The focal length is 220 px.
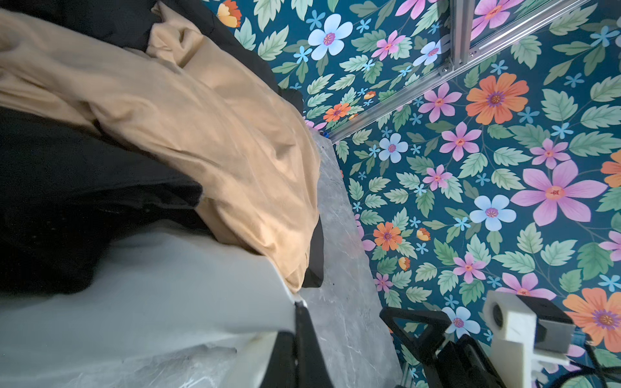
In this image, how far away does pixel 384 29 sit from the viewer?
434 mm

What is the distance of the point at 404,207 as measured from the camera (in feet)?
2.218

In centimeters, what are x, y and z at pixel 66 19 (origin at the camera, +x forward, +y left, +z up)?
(16.5, 17.8, 12.7)

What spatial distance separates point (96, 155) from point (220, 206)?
75mm

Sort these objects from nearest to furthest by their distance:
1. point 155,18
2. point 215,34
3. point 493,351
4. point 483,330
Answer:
point 493,351 → point 155,18 → point 215,34 → point 483,330

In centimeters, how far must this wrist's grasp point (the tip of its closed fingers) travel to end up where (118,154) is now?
12.8

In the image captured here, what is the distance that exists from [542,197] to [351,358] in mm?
558

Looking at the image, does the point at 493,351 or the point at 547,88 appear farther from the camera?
the point at 547,88

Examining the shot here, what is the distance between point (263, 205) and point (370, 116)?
0.640 m

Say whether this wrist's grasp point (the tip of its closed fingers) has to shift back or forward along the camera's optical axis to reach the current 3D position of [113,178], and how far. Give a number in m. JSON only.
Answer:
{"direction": "forward", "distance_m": 0.023}

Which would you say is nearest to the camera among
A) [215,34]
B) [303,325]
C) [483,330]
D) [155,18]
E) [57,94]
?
[303,325]

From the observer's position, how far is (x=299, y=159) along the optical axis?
0.263 meters

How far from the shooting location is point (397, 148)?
0.688 metres

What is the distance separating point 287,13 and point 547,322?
18.10 inches

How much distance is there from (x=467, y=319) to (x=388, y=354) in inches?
9.18

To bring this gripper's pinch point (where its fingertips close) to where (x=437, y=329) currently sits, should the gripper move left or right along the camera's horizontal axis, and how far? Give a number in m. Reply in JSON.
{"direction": "right", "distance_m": 0.161}

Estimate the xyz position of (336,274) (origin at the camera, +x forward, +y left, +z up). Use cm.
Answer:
(50.8, -8.8, -17.3)

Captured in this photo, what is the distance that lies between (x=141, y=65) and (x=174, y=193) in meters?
0.080

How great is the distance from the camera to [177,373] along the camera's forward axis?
21.3 cm

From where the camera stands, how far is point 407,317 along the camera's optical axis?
26.5cm

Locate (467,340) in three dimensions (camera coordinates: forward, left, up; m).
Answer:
(0.220, -0.173, -0.138)

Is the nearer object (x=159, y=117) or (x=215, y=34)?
(x=159, y=117)

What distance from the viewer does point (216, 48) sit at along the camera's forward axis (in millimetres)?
266

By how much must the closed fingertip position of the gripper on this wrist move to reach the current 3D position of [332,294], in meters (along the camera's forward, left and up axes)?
(0.372, -0.072, -0.147)

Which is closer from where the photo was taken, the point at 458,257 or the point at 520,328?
the point at 520,328

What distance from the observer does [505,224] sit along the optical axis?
542 millimetres

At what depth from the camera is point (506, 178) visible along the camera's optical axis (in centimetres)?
54.0
